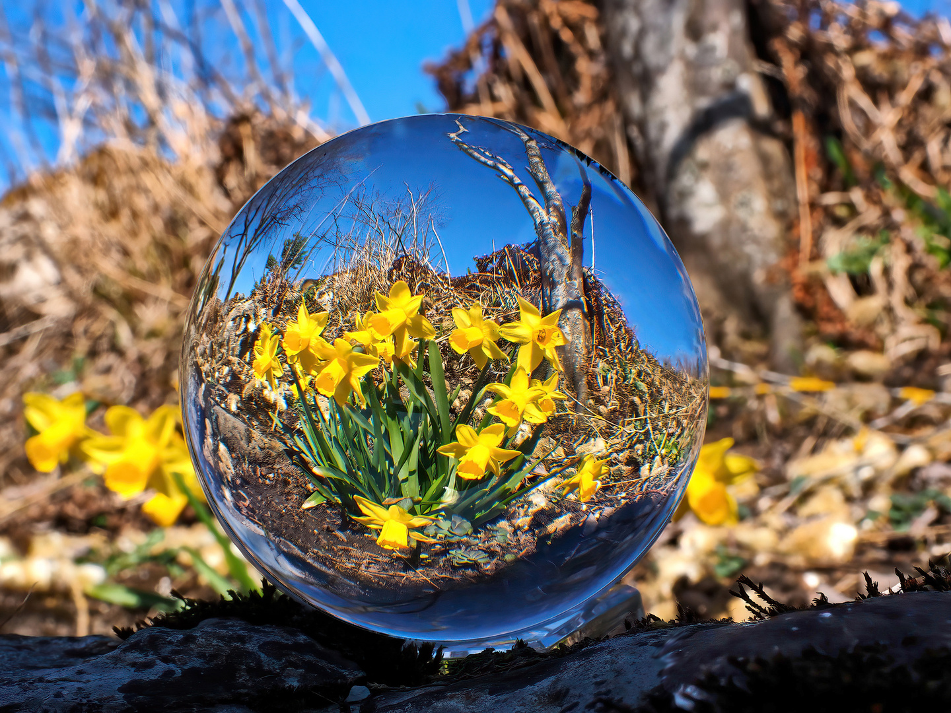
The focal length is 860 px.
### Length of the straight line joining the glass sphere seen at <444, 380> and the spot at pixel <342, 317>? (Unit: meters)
Around 0.017 m, point to point.

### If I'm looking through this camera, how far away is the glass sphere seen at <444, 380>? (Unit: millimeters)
Depth: 125 mm.

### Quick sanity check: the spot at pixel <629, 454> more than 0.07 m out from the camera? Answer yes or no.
Yes.

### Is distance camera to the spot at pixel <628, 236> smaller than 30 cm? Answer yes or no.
Yes.

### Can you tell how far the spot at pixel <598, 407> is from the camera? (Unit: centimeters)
12.6 cm from the camera.

